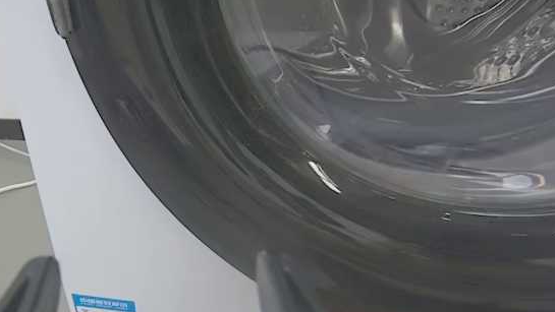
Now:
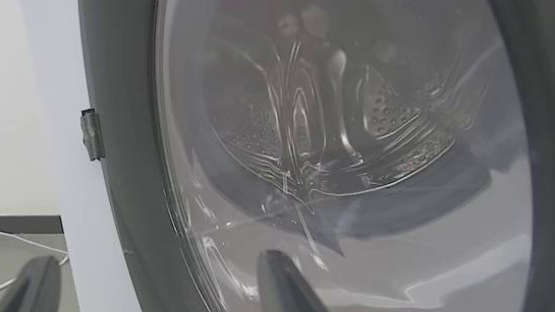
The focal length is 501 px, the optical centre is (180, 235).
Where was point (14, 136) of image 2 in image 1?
out of view
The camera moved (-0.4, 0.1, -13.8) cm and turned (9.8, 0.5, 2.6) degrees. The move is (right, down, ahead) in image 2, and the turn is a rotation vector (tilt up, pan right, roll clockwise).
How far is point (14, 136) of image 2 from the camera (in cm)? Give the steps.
Same point in image 1: out of view, so can't triangulate
Estimated depth ≈ 116.2 cm
